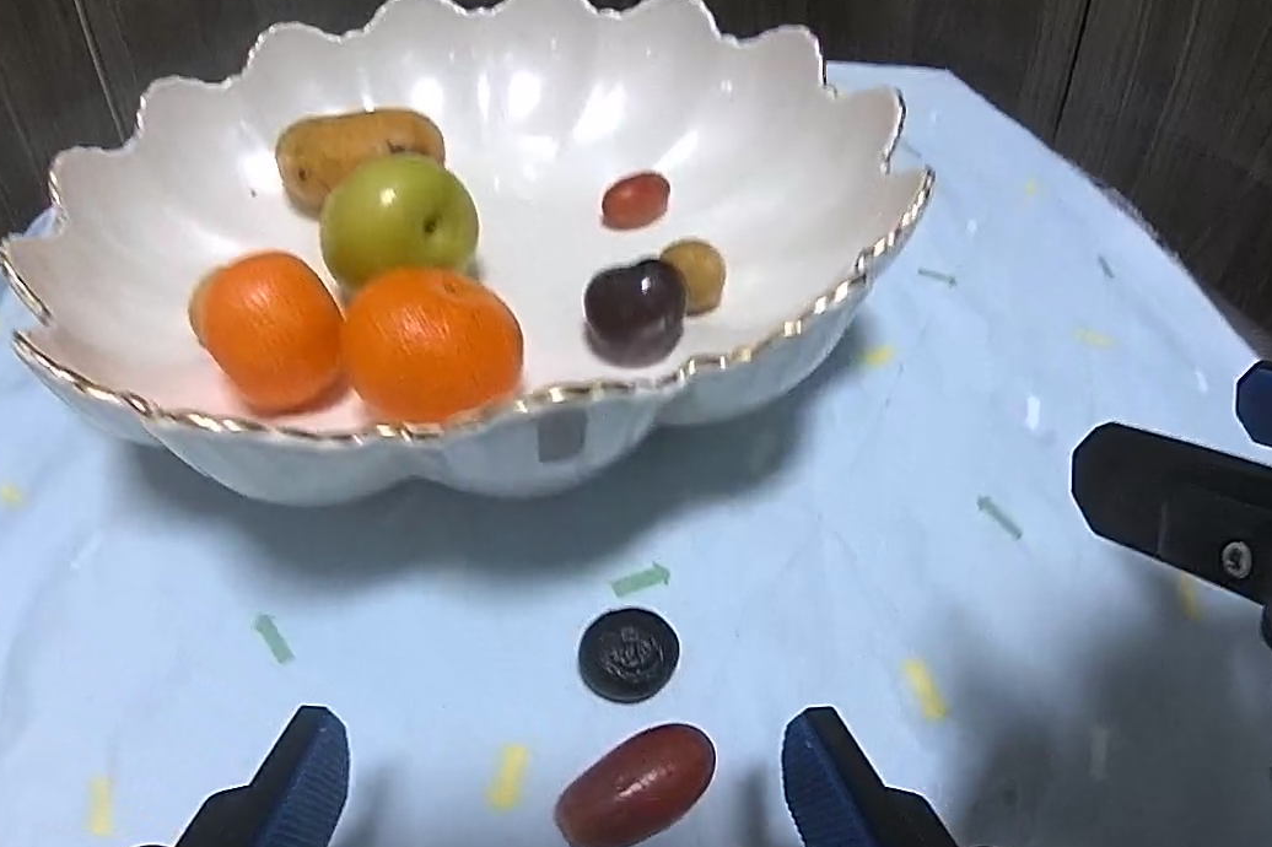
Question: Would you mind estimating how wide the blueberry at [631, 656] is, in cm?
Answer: 2.2

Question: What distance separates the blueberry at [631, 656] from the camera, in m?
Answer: 0.157

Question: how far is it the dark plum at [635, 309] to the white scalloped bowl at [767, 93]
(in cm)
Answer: 12.8

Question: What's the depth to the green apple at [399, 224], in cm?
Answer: 19.7

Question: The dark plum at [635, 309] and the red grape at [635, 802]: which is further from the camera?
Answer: dark plum

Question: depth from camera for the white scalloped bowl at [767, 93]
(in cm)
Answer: 24.5

